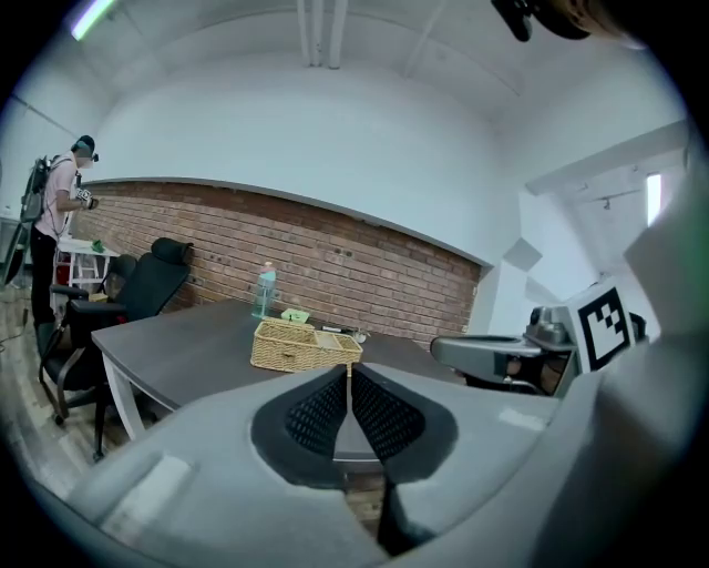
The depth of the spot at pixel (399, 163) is 92.5 centimetres.
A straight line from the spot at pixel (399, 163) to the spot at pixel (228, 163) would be 109.1 centimetres long.
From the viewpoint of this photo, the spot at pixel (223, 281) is 92.3 centimetres away.
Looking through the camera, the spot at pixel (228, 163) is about 77.7 centimetres away.
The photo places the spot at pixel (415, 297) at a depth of 111.0 centimetres.
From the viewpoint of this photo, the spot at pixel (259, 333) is 42.5 centimetres away.
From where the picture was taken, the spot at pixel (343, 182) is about 88.4 centimetres away.
